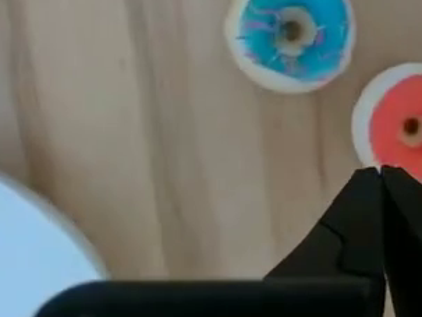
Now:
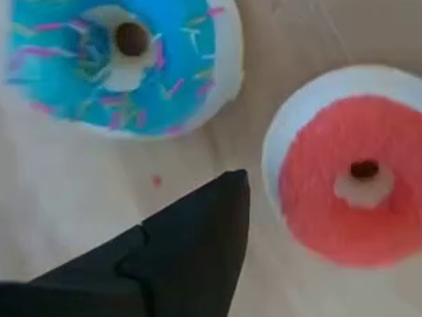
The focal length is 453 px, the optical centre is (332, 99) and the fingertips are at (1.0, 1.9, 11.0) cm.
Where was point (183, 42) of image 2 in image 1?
[335, 32]
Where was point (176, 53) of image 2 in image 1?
[330, 37]
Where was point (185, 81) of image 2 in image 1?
[332, 53]
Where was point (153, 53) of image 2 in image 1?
[312, 37]
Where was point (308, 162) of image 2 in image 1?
[387, 113]
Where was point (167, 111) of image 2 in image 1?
[320, 67]
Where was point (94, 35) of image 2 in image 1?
[278, 23]
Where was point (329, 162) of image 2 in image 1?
[399, 114]
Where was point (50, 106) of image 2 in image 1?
[254, 56]
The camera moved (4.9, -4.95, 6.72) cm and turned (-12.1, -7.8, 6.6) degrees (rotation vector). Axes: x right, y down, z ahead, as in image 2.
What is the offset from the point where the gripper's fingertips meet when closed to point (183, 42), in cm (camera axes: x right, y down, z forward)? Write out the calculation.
In image 1: (335, 32)
Lens distortion: small
With the camera's turn undone = (335, 32) rotated by (12.1, 7.8, -6.6) degrees = (385, -75)
Disparity in x = 385 - 183 = 202 px
Pixels from centre = 385 - 332 = 53 px
Depth = (focal length * move right - pixels from centre * move ahead) / disparity = (453 * 4.9 - 53 * 6.72) / 202 = (2219.7 - 356.16) / 202 = 1863.54 / 202 = 9.2 cm
Right of the camera = (x - centre x) * depth / focal length = (183 - 332) * 9.2 / 453 = -3.0 cm
Down from the camera = (y - centre y) * depth / focal length = (42 - 99) * 9.2 / 453 = -1.2 cm
From the fingertips = (right, down, depth) - fingertips = (-3.0, -1.2, 9.2) - (1.0, 1.9, 11.0) = (-4.0, -3.1, -1.8) cm
Would closing now pinch that exact spot? no
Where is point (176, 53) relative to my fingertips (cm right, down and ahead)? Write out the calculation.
In image 1: (330, 37)
Lens distortion: small
With the camera's turn undone = (330, 37) rotated by (12.1, 7.8, -6.6) degrees = (380, -69)
Disparity in x = 380 - 176 = 204 px
Pixels from centre = 380 - 332 = 48 px
Depth = (focal length * move right - pixels from centre * move ahead) / disparity = (453 * 4.9 - 48 * 6.72) / 204 = (2219.7 - 322.56) / 204 = 1897.14 / 204 = 9.3 cm
Right of the camera = (x - centre x) * depth / focal length = (176 - 332) * 9.3 / 453 = -3.2 cm
Down from the camera = (y - centre y) * depth / focal length = (53 - 99) * 9.3 / 453 = -0.9 cm
From the fingertips = (right, down, depth) - fingertips = (-3.2, -0.9, 9.3) - (1.0, 1.9, 11.0) = (-4.2, -2.8, -1.7) cm
Would closing now pinch that exact spot? no
